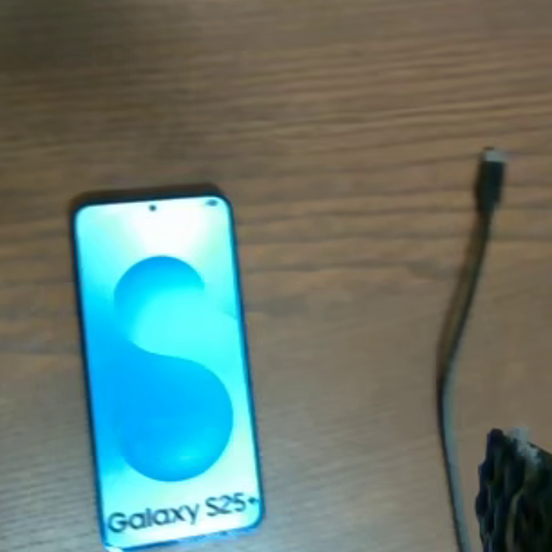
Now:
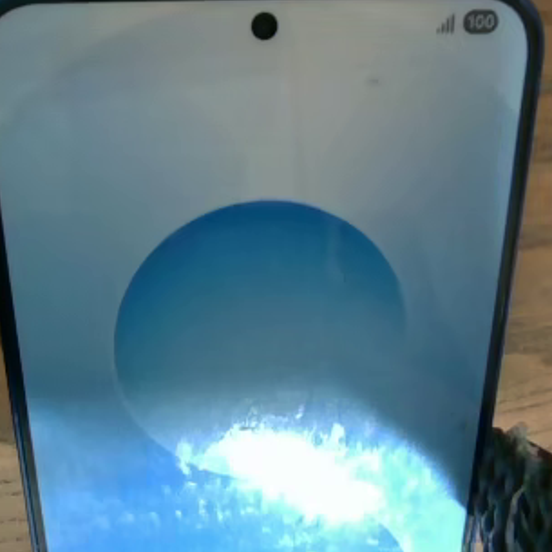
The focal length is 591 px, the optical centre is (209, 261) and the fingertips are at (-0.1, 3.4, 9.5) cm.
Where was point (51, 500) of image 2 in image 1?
[94, 362]
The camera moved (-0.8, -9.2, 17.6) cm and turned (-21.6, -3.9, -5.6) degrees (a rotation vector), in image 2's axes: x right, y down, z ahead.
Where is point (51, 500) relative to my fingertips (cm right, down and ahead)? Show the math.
Match in image 1: (94, 362)
Lens distortion: small
Corrected for the turn = (94, 362) rotated by (21.6, 3.9, 5.6) degrees = (136, 127)
Parallax in y = 127 - 500 = -373 px
Pixels from centre = 127 - 261 = -134 px
Depth = (focal length * move down - pixels from centre * move ahead) / parallax = (591 * (-9.2) - (-134) * 17.6) / (-373) = (-5437.2 - (-2358.4)) / (-373) = -3078.8 / (-373) = 8.3 cm
Right of the camera = (x - centre x) * depth / focal length = (51 - 209) * 8.3 / 591 = -2.2 cm
Down from the camera = (y - centre y) * depth / focal length = (500 - 261) * 8.3 / 591 = 3.4 cm
Offset = (right, down, depth) - fingertips = (-2.2, 3.4, 8.3) - (-0.1, 3.4, 9.5) = (-2.1, 0.0, -1.2) cm
Between the fingers? maybe
